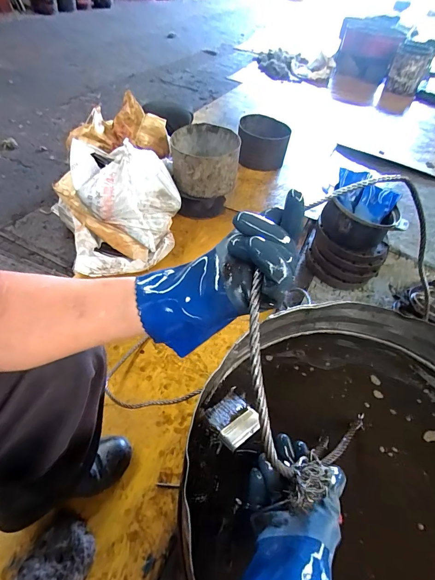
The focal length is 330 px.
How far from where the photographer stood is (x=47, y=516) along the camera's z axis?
0.705 m

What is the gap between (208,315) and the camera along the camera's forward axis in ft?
1.142

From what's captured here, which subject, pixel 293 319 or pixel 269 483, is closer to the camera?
pixel 269 483

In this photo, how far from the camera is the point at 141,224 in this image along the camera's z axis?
121.3 centimetres

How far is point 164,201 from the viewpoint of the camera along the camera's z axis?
127.5 centimetres

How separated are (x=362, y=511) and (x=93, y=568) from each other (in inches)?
21.58

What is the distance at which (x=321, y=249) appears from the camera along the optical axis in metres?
1.142

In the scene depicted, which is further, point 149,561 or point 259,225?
point 149,561

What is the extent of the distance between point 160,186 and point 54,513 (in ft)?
3.419

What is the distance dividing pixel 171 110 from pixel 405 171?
51.03 inches

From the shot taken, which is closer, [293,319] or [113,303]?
[113,303]

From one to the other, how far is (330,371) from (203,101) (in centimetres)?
217.2

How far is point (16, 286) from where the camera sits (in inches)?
12.95

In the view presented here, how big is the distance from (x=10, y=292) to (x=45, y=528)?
0.633 m

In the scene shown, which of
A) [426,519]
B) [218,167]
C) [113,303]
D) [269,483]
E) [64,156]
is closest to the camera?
[113,303]

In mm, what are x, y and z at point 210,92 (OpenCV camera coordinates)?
(-47, -1386, 2301)

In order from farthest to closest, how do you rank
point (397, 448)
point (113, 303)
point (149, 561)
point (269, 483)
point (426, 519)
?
point (149, 561)
point (397, 448)
point (426, 519)
point (269, 483)
point (113, 303)

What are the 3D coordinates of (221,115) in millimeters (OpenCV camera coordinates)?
(26, -1165, 2184)

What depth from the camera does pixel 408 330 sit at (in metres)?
0.619

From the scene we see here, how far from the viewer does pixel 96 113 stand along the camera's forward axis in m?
1.228

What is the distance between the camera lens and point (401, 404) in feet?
1.896

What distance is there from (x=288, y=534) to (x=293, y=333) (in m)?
0.363

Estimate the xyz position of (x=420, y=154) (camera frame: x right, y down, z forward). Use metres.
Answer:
(1.213, -0.810, 1.963)
